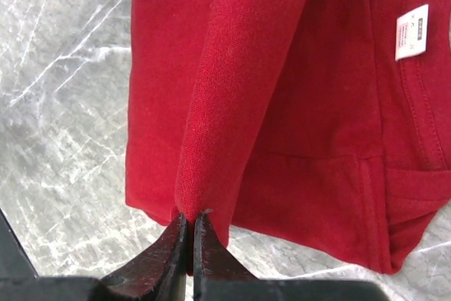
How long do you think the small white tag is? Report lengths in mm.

27 mm

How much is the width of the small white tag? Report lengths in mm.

18 mm

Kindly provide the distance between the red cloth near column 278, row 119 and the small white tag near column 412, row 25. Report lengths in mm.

96 mm

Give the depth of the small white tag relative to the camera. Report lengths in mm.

190 mm

